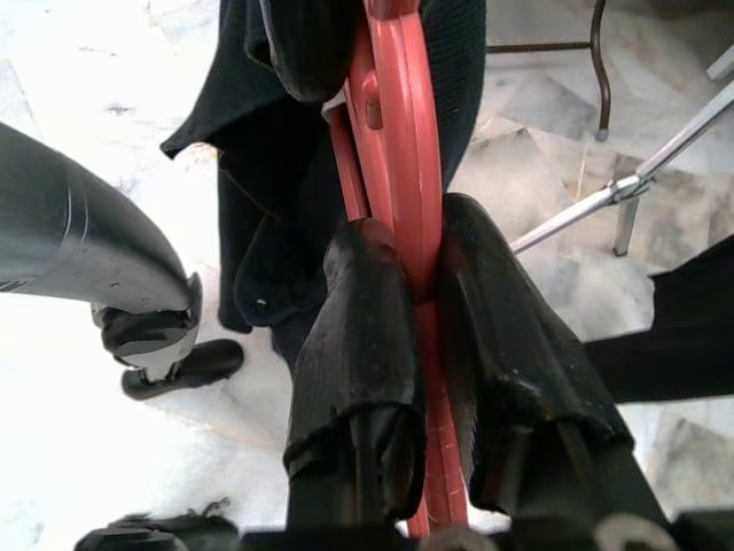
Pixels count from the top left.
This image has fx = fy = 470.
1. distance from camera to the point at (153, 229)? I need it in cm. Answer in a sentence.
From where the picture was taken, the point at (153, 229) is about 36.7 cm away.
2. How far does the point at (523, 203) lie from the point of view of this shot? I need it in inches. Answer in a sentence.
The point at (523, 203) sits 40.4 in from the camera.
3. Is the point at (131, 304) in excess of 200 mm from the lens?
Yes
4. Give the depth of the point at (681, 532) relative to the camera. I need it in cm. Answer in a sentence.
The camera sees the point at (681, 532) at a depth of 6.1 cm.
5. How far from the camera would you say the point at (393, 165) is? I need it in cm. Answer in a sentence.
In camera coordinates, the point at (393, 165) has a depth of 7.0 cm.
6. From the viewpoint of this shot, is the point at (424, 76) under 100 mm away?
Yes
